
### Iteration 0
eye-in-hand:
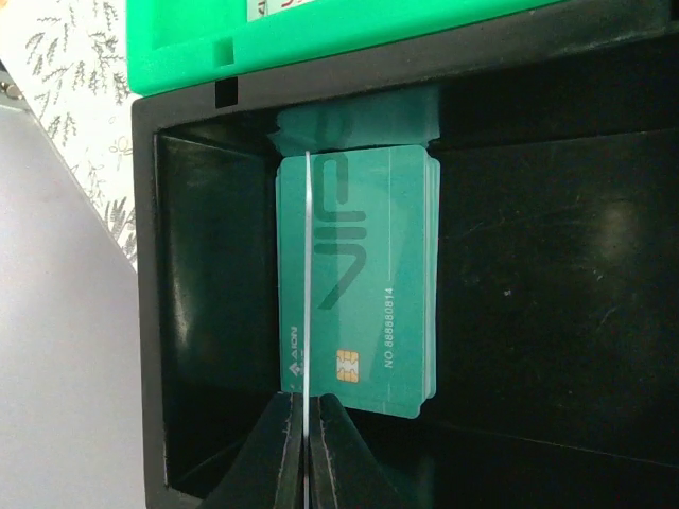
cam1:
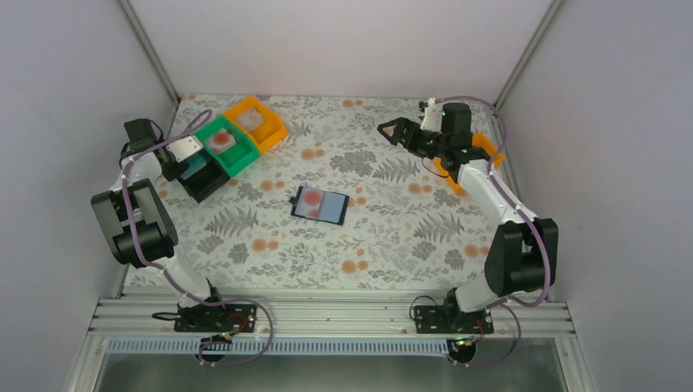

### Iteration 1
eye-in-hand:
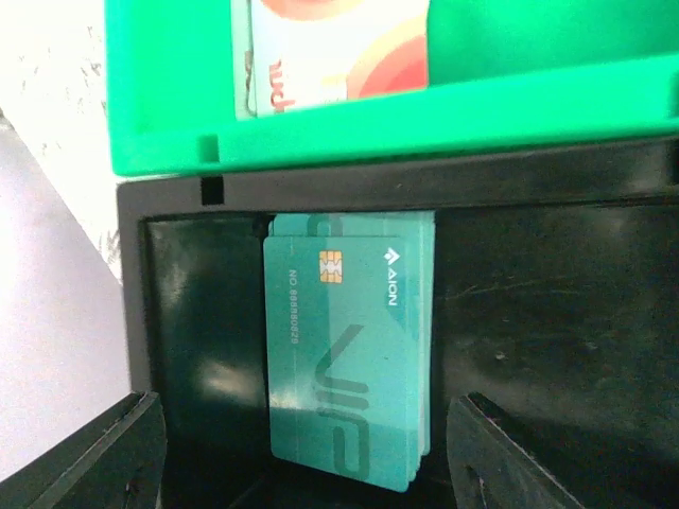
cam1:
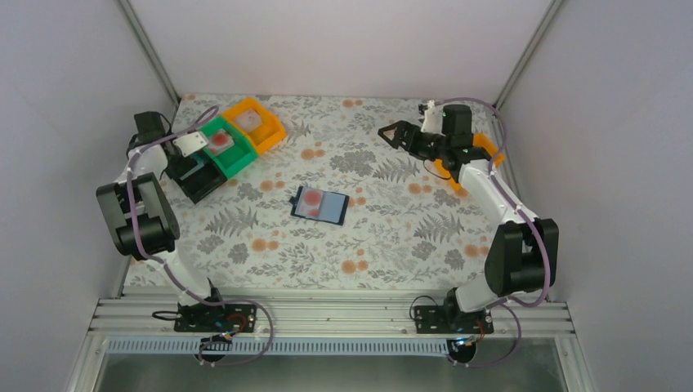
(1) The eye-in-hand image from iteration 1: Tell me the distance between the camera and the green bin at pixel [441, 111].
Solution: 82 millimetres
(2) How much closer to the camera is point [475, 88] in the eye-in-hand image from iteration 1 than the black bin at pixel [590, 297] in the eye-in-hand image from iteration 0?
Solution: 68 millimetres
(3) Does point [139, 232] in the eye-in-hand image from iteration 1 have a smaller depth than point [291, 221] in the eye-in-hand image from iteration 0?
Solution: yes
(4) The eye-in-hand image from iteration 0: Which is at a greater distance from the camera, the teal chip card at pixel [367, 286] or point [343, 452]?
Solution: the teal chip card at pixel [367, 286]
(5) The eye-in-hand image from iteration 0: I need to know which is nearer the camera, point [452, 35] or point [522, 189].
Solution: point [452, 35]
